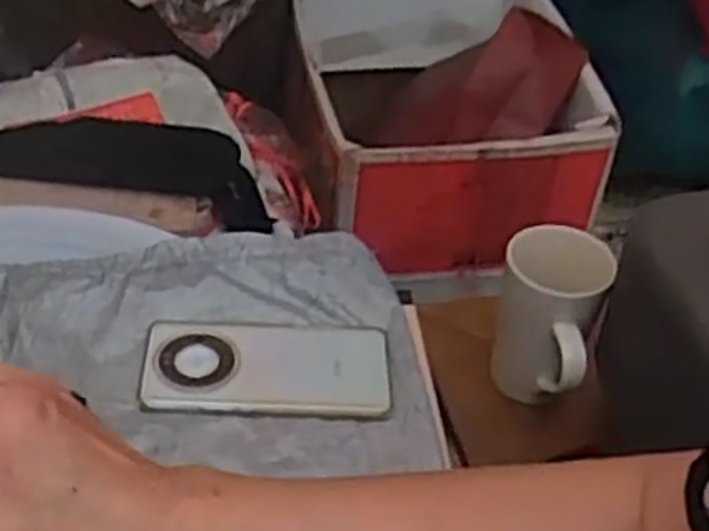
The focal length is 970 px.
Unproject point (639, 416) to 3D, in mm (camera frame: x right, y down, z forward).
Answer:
(225, 121, 809)

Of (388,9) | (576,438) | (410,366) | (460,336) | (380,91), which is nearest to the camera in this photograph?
(410,366)

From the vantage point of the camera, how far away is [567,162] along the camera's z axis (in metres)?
1.310

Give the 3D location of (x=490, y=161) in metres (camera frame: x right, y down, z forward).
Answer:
(0.169, -0.132, 1.254)

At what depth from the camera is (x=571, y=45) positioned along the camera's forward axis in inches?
56.43

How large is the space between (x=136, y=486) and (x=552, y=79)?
121.7 centimetres

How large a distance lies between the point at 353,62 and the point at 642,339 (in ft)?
3.245

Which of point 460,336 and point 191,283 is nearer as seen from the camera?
point 191,283

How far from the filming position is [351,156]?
1198 mm

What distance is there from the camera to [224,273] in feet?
2.321

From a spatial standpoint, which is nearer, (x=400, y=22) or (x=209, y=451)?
(x=209, y=451)

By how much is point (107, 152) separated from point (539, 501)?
2.400ft

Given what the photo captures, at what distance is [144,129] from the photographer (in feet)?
3.551

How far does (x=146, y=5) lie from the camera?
1.229 metres

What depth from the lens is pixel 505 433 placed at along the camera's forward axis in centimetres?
85.6

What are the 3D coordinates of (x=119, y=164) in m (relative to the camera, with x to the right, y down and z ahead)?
(-0.248, -0.107, 1.005)

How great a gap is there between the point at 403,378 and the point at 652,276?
0.236 metres

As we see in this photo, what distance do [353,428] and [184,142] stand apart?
0.525 metres

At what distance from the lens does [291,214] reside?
1.096 metres

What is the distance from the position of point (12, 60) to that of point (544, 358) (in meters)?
0.816

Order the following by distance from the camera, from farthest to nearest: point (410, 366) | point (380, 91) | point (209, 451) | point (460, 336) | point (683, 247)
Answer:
1. point (380, 91)
2. point (460, 336)
3. point (683, 247)
4. point (410, 366)
5. point (209, 451)

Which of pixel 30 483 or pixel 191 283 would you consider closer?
pixel 30 483

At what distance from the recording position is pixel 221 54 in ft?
4.301
